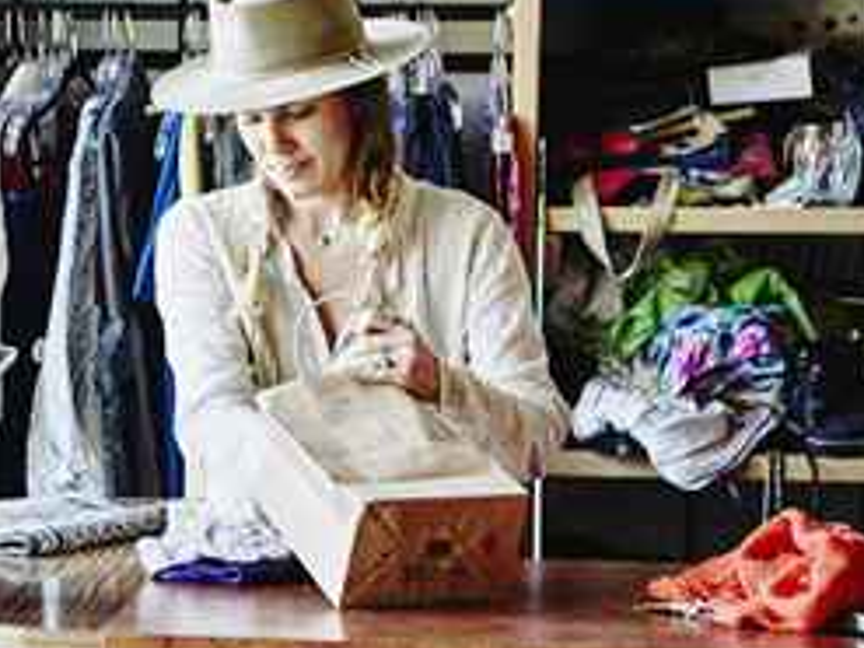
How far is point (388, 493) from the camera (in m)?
2.832
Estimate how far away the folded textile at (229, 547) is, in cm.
305.7
